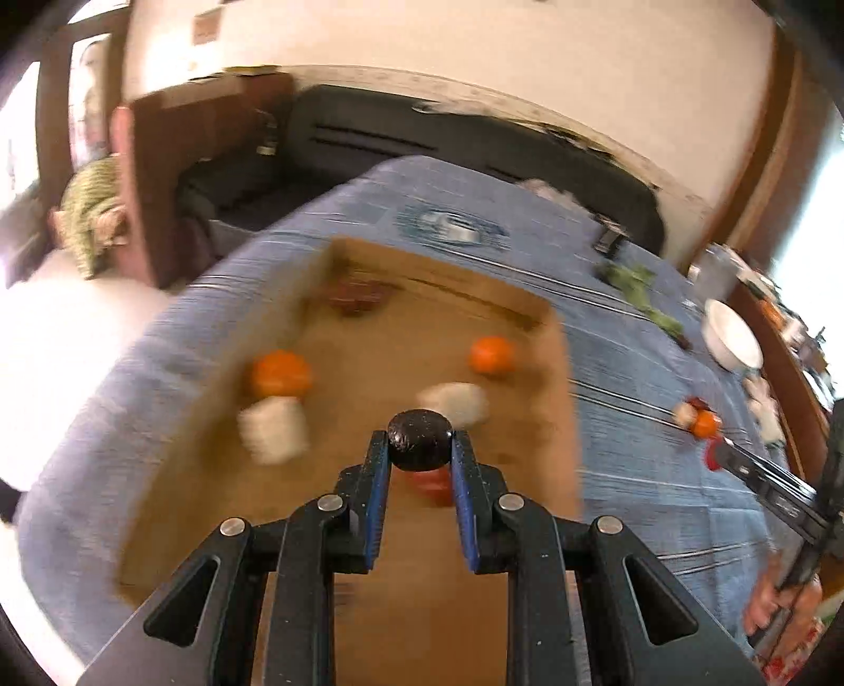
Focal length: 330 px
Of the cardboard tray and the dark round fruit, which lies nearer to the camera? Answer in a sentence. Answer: Between the cardboard tray and the dark round fruit, the lens is nearest to the dark round fruit.
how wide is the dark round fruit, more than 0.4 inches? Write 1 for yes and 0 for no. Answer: 1
